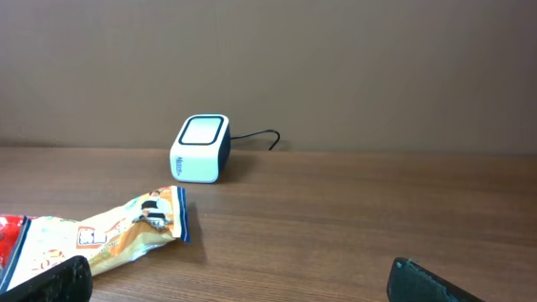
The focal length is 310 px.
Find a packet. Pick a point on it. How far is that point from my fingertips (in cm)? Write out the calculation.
Where the fingertips would meet: at (239, 271), depth ≈ 9.5 cm
Packet: at (114, 236), depth ≈ 35.7 cm
Ahead = object depth − fingertip depth = 35.7 − 9.5 = 26.2 cm
Right of the fingertips ≈ -14.5 cm
Down from the fingertips ≈ 5.6 cm
Total distance = √(ahead² + right² + down²) = √(26.2² + (-14.5)² + 5.6²) = 30.5 cm
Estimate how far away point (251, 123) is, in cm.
63.6
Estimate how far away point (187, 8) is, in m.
0.571
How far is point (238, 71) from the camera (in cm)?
59.7
